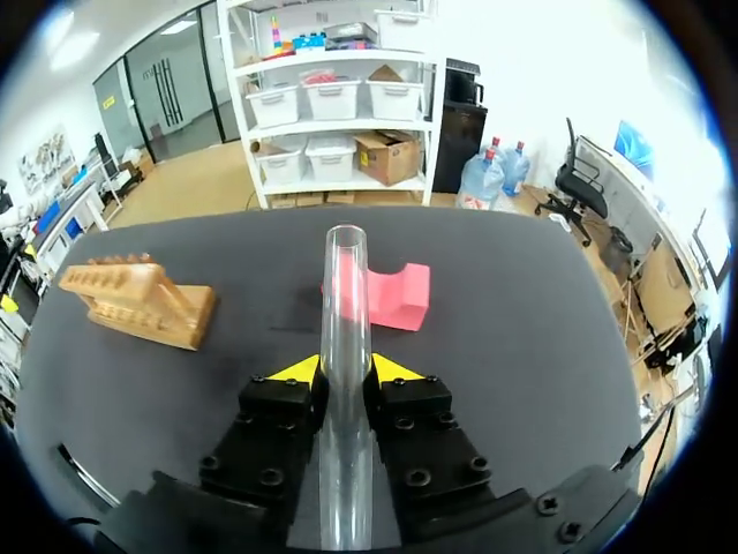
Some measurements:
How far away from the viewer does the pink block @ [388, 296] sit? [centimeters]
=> about 19.5 centimeters
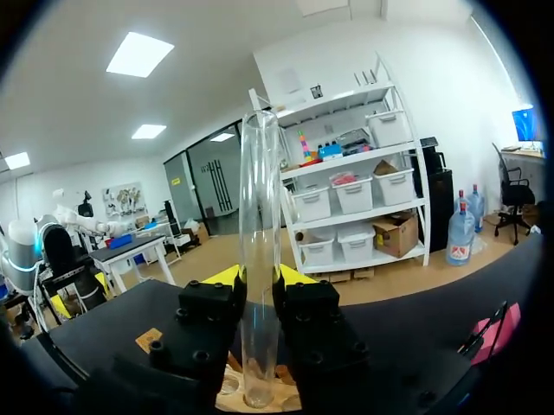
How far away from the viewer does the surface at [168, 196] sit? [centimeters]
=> about 463.6 centimeters
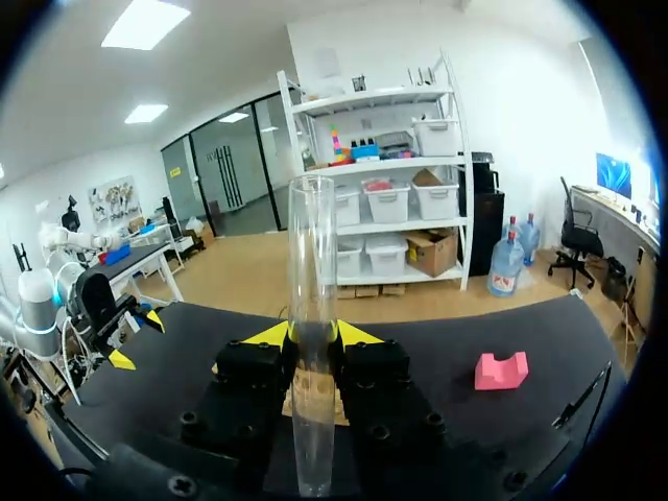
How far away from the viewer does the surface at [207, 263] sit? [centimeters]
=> about 294.6 centimeters
